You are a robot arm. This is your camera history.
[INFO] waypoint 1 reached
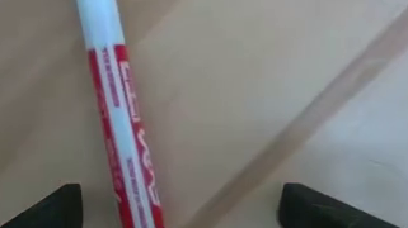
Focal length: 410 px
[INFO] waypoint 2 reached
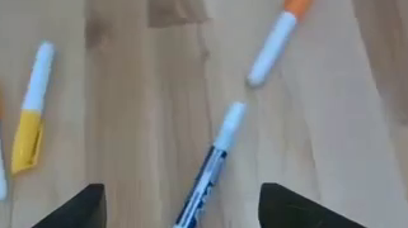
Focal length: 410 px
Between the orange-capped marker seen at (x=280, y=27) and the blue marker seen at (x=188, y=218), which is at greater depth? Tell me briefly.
The orange-capped marker is more distant.
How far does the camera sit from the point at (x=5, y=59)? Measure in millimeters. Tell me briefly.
Close to 261 millimeters.
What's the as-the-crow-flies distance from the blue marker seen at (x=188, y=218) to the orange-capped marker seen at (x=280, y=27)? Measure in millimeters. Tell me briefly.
They're about 129 millimeters apart.
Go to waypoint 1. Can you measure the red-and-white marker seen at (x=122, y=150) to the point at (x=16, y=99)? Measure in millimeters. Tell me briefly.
It comes to 32 millimeters.
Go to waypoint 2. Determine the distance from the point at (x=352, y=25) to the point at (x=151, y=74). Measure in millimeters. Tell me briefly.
Around 128 millimeters.
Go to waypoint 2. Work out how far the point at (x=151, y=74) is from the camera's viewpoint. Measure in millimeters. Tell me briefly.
Depth: 258 millimeters.
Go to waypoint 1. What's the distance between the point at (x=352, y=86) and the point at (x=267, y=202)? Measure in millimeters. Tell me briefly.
36 millimeters
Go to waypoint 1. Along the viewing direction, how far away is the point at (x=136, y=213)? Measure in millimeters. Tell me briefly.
94 millimeters from the camera.
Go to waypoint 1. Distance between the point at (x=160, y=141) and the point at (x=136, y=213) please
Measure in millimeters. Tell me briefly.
Roughly 20 millimeters in a straight line.
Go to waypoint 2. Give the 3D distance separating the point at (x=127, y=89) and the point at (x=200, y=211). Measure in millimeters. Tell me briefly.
Estimated: 87 millimeters.
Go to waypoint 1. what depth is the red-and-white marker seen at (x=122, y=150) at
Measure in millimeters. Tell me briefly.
Maybe 94 millimeters.
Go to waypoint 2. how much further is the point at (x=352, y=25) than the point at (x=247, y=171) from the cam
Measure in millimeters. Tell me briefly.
37 millimeters, approximately.
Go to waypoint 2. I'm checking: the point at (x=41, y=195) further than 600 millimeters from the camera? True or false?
False
